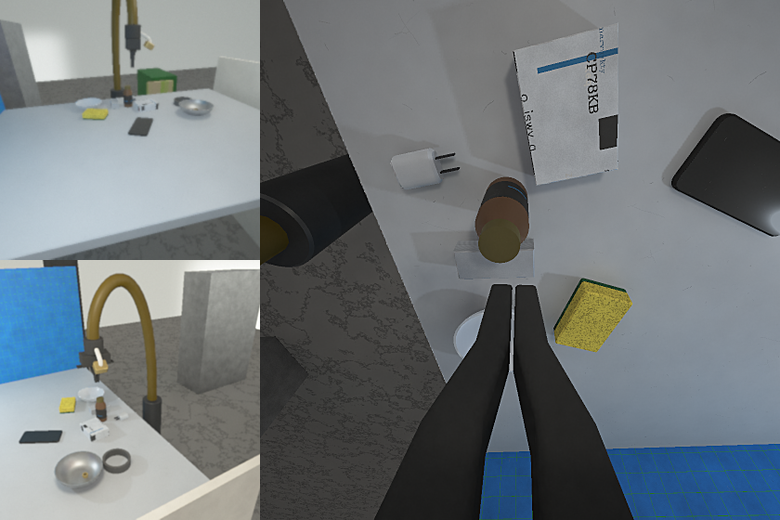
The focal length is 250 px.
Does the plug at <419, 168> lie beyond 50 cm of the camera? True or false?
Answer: False.
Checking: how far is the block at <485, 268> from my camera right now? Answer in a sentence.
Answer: The block at <485, 268> has a depth from the camera of 28.3 cm.
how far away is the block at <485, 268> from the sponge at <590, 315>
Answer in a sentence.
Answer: The direct distance between the sponge at <590, 315> and the block at <485, 268> works out to 14.3 cm.
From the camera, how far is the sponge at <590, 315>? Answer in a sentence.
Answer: In camera coordinates, the sponge at <590, 315> has a depth of 31.7 cm.
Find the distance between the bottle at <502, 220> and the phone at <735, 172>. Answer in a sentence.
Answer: The distance from the bottle at <502, 220> to the phone at <735, 172> is 23.2 cm.
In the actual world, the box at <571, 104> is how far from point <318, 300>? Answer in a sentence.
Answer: In the real scene, the box at <571, 104> and point <318, 300> are separated by 155.0 cm, point to point.
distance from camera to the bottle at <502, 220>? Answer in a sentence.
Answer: The distance between the lens and the bottle at <502, 220> is 18.2 cm.
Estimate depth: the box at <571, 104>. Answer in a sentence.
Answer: In camera coordinates, the box at <571, 104> has a depth of 19.3 cm.
